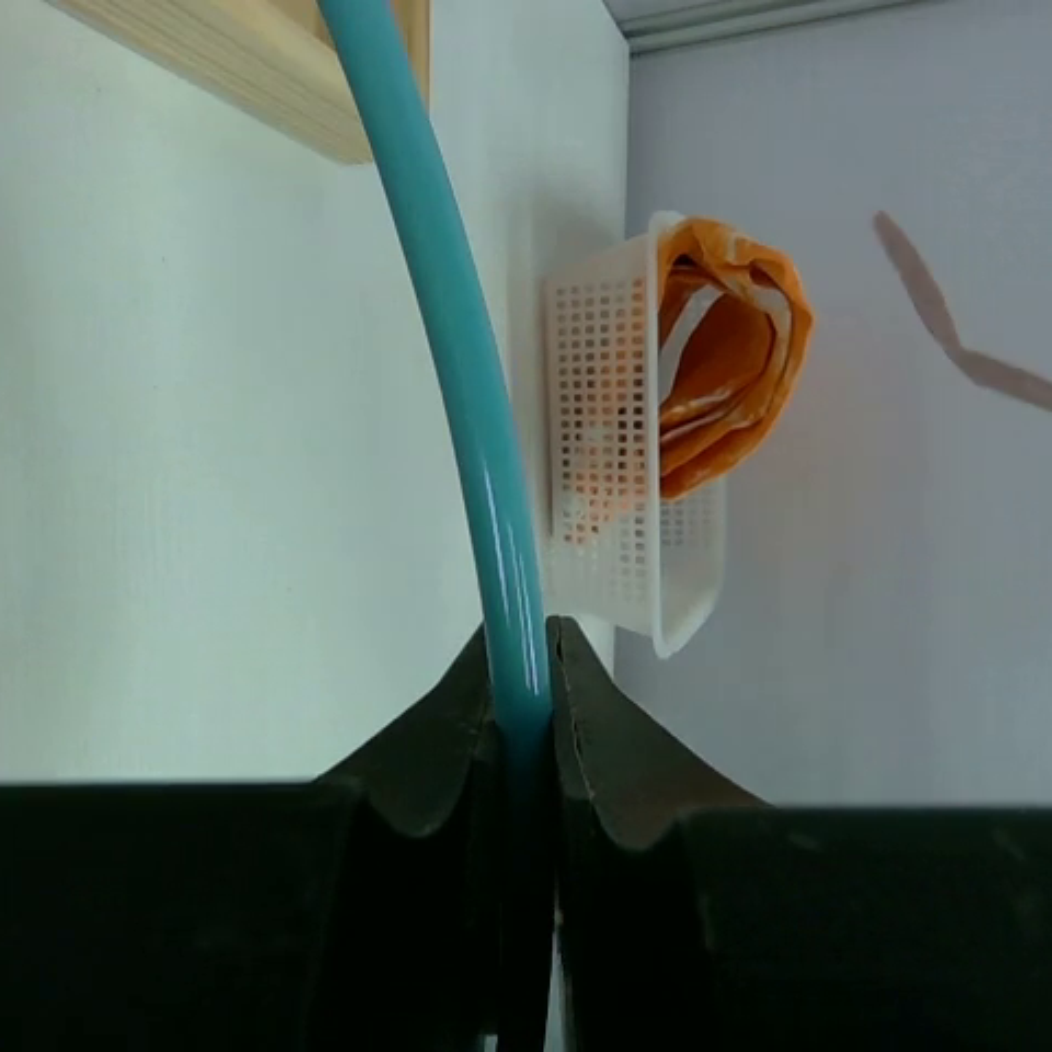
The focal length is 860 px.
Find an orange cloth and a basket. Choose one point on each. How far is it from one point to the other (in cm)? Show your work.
Orange cloth: pixel (744, 356), depth ≈ 64.5 cm
Basket: pixel (636, 559), depth ≈ 66.6 cm
Difference in the image plane ≈ 17.3 cm
Depth difference = 66.6 - 64.5 = 2.1 cm
Straight-line distance = √(difference in the image plane² + depth difference²) = √(17.3² + 2.1²) = 17.4 cm
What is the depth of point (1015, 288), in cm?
79.0
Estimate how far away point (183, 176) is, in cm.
34.8
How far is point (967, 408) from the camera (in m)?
0.809
